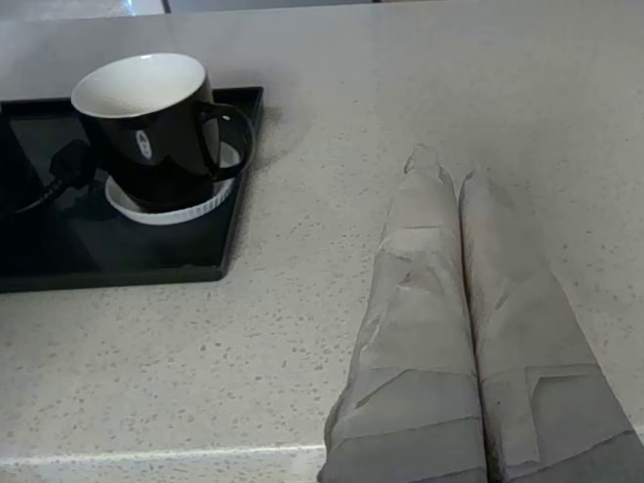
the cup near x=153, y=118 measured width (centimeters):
9.2
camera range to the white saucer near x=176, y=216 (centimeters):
44.3
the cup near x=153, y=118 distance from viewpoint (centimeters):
39.9
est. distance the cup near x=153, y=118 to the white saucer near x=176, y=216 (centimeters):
7.5
